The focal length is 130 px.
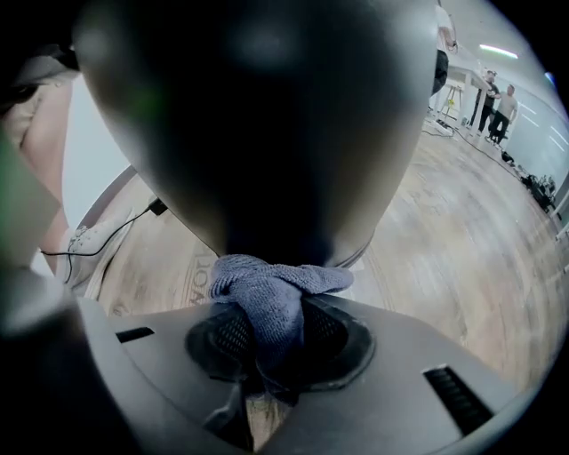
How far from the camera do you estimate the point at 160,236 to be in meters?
0.19

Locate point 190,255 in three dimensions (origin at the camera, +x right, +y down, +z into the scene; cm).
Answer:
(-12.5, 4.0, 15.9)

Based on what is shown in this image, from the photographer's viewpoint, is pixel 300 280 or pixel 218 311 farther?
pixel 300 280

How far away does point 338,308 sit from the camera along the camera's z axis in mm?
70

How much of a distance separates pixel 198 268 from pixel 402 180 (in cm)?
33.1

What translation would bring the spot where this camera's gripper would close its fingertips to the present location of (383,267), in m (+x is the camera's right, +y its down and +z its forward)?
(0.104, -0.013, 0.002)

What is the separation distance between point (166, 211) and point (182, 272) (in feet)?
0.57

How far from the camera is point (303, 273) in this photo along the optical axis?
9.0 cm

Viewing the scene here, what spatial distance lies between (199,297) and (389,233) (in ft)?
0.73

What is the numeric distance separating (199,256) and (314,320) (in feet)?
0.50

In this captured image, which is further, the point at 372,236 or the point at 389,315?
the point at 372,236

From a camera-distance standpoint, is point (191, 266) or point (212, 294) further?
point (191, 266)

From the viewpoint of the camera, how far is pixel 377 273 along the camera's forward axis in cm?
10.7

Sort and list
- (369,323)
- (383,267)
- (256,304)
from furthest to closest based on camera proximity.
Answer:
1. (383,267)
2. (256,304)
3. (369,323)

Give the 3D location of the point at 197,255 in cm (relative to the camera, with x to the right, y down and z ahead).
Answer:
(-11.2, 3.9, 15.8)

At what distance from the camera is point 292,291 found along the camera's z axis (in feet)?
0.28

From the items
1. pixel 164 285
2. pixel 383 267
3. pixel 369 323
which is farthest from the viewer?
pixel 164 285

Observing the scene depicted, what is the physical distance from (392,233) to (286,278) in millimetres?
130

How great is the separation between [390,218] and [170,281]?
0.957 ft

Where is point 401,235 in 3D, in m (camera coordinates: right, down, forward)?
(0.133, 0.011, 0.122)

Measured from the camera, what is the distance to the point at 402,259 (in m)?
0.11

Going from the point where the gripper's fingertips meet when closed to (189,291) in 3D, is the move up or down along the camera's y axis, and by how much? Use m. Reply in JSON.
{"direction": "down", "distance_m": 0.023}

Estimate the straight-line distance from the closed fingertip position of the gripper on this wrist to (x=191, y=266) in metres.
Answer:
0.12

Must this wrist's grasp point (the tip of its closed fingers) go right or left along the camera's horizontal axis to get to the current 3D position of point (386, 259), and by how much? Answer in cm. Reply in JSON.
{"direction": "right", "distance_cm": 10.9}

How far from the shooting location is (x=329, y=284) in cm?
9.2

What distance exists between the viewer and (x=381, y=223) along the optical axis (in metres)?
0.14

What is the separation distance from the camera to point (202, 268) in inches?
5.71
